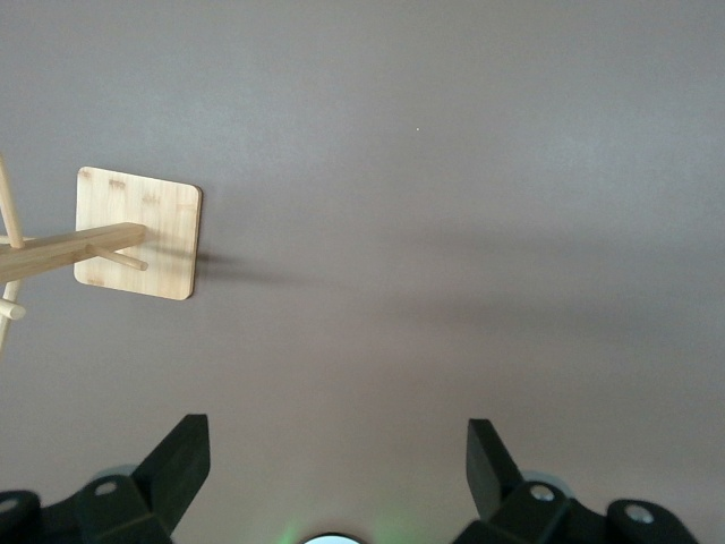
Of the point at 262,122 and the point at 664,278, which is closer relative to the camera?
the point at 262,122

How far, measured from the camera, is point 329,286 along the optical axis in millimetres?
615

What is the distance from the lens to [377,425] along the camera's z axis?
660 millimetres

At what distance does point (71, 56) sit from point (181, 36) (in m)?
0.142

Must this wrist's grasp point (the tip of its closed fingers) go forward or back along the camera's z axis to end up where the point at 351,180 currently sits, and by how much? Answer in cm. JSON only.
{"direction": "forward", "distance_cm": 42.2}

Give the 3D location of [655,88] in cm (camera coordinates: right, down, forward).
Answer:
(37.5, -24.4, 56.4)

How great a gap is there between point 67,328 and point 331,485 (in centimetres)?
45.5

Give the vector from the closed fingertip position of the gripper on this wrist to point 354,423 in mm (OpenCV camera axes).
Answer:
(-8, 158, 494)

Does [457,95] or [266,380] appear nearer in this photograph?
[457,95]

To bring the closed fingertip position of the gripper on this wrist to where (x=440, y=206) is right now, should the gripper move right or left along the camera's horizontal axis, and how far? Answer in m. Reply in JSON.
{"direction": "right", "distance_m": 0.110}

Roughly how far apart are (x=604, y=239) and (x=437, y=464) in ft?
1.346

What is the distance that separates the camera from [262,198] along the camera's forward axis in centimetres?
59.0

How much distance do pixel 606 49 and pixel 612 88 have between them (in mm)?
49

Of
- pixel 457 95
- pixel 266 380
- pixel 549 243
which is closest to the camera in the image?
pixel 457 95

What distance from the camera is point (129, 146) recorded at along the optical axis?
57.4cm

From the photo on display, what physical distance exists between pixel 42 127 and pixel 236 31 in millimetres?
284

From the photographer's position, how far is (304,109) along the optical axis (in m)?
0.566

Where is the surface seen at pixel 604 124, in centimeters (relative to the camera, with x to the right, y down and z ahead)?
(31.3, -20.1, 57.3)

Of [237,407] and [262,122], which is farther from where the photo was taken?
[237,407]

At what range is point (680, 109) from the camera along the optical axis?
1.868 ft

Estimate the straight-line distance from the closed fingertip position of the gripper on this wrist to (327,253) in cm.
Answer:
45.3

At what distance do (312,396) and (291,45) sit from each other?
1.568 ft

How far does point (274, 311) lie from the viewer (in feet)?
2.040

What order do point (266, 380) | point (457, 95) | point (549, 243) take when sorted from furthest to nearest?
point (266, 380), point (549, 243), point (457, 95)

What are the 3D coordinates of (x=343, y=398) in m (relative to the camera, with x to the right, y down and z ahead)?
(-0.033, 0.180, 0.650)

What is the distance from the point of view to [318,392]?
0.648 metres

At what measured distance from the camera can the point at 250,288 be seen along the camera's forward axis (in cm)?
61.5
